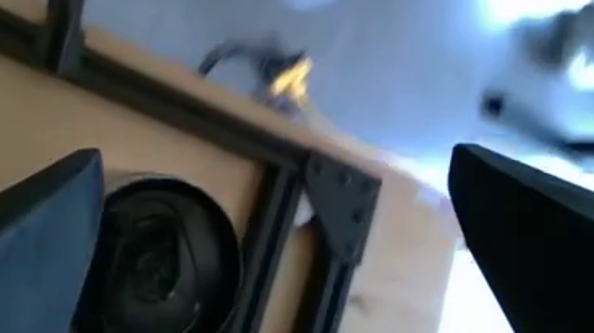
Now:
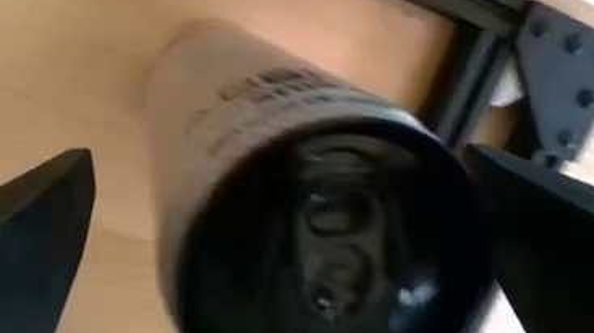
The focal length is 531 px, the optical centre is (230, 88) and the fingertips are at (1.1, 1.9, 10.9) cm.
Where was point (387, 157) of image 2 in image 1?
[184, 206]
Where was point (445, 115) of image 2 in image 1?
[261, 234]
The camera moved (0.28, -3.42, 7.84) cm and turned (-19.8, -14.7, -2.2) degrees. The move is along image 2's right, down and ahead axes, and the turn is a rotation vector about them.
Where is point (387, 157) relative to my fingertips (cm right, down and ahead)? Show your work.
Same point in image 1: (184, 206)
Lens distortion: small
Without the rotation = (184, 206) rotated by (19.8, 14.7, 2.2) degrees = (321, 20)
Disparity in y = 20 - 157 = -137 px
Pixels from centre = 20 - 88 = -68 px
Depth = (focal length × move down - pixels from centre × move ahead) / disparity = (531 × (-3.42) - (-68) × 7.84) / (-137) = (-1816.02 - (-533.12)) / (-137) = -1282.9 / (-137) = 9.4 cm
Right of the camera = (x - centre x) × depth / focal length = (387 - 230) × 9.4 / 531 = 2.8 cm
Down from the camera = (y - centre y) × depth / focal length = (157 - 88) × 9.4 / 531 = 1.2 cm
From the fingertips = (right, down, depth) - fingertips = (2.8, 1.2, 9.4) - (1.1, 1.9, 10.9) = (1.7, -0.7, -1.5) cm
Between the fingers? maybe
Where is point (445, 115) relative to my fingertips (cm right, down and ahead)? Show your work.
Same point in image 1: (261, 234)
Lens distortion: small
Without the rotation = (261, 234) rotated by (19.8, 14.7, 2.2) degrees = (398, 52)
Disparity in y = 52 - 115 = -63 px
Pixels from centre = 52 - 88 = -36 px
Depth = (focal length × move down - pixels from centre × move ahead) / disparity = (531 × (-3.42) - (-36) × 7.84) / (-63) = (-1816.02 - (-282.24)) / (-63) = -1533.78 / (-63) = 24.3 cm
Right of the camera = (x - centre x) × depth / focal length = (445 - 230) × 24.3 / 531 = 9.8 cm
Down from the camera = (y - centre y) × depth / focal length = (115 - 88) × 24.3 / 531 = 1.2 cm
From the fingertips = (right, down, depth) - fingertips = (9.8, 1.2, 24.3) - (1.1, 1.9, 10.9) = (8.7, -0.7, 13.4) cm
Between the fingers? no
